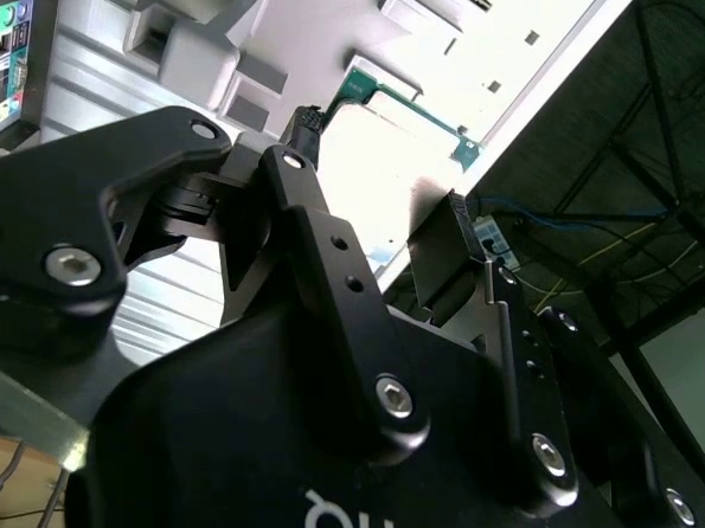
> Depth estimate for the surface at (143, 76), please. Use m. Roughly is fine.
0.35
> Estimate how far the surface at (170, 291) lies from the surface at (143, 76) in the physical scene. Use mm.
224
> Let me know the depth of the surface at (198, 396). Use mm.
62
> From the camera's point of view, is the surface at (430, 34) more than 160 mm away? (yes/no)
yes
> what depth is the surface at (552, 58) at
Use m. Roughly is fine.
0.34
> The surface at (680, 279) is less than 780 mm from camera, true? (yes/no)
no
